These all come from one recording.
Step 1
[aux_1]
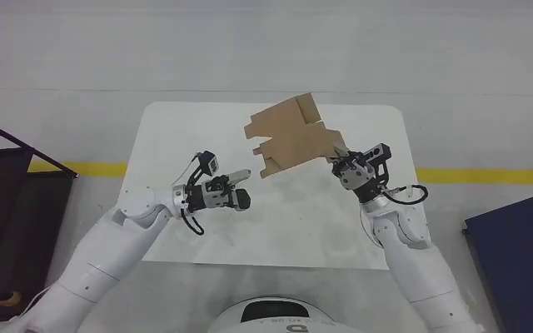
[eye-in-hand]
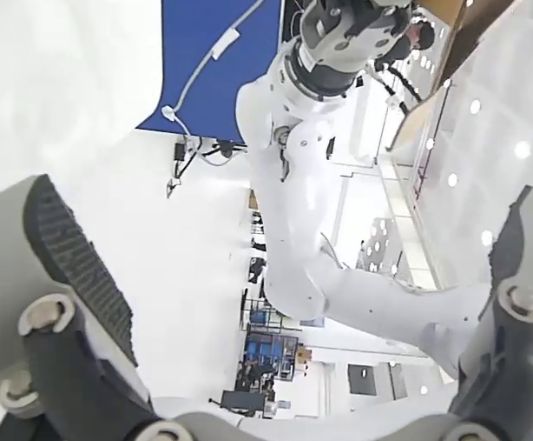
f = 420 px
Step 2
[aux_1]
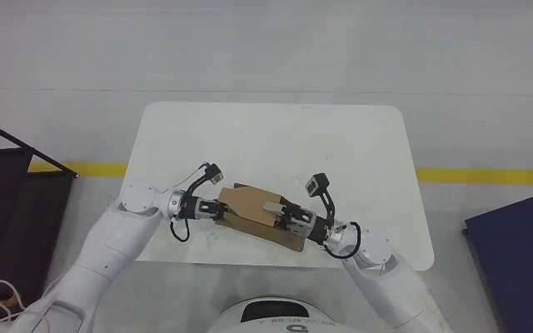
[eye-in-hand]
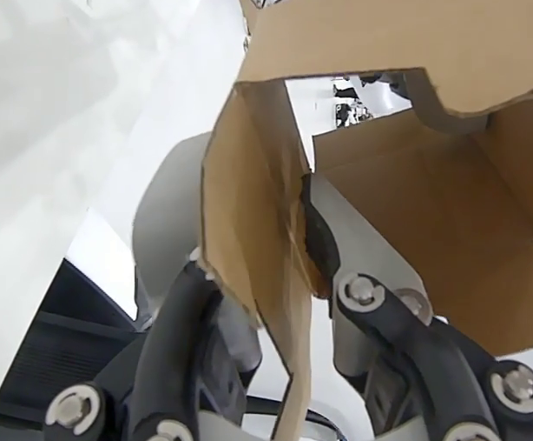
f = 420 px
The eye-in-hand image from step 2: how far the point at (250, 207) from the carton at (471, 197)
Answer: 0.3 ft
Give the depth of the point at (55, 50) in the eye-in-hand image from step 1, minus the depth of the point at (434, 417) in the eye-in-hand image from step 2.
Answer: 1.0 ft
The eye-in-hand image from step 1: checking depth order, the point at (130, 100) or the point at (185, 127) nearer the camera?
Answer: the point at (130, 100)
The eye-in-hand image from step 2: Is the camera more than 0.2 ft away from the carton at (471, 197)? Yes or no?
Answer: yes
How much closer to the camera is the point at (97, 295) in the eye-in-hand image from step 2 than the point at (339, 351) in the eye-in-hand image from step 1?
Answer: 19.8 ft
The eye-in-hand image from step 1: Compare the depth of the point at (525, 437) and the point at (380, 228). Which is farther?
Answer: the point at (380, 228)
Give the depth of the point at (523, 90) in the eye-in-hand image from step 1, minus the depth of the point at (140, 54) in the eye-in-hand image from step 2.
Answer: 18.0 ft
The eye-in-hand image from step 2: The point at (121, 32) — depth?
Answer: 1.0 ft
